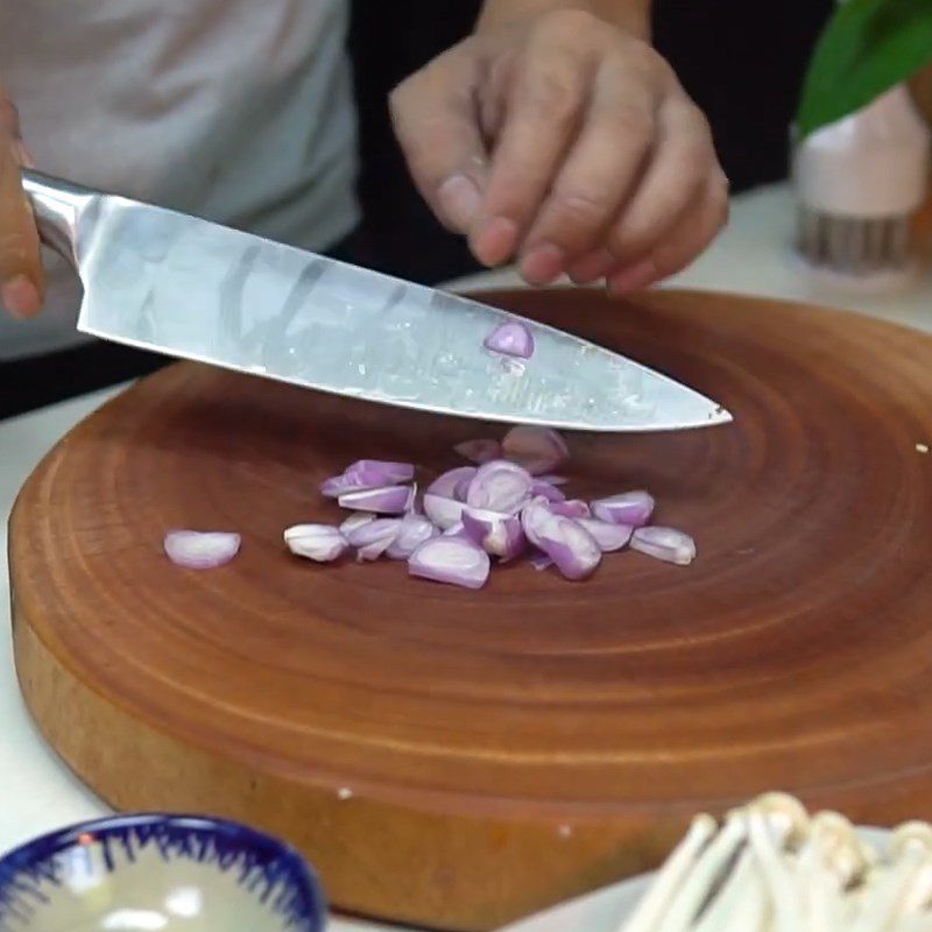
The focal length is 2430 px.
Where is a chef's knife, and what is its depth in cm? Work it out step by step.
Location: (332, 323)
Endpoints: (47, 241), (722, 422)
Size in pixels = √((722 - 47)² + (422 - 241)²) = 699 px
Physical size ≈ 22.0 cm
Distance from the camera = focal length × physical size / size in pixels = 2430 × 22.0 / 699 = 76.5 cm
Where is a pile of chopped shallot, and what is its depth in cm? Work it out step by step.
Location: (484, 514)
Endpoints: (291, 528), (690, 538)
Size in pixels = √((690 - 291)² + (538 - 528)²) = 399 px
Physical size ≈ 12.0 cm
Distance from the camera = focal length × physical size / size in pixels = 2430 × 12.0 / 399 = 73.1 cm
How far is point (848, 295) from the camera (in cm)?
99.9
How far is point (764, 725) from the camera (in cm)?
63.9
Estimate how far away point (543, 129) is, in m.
0.786
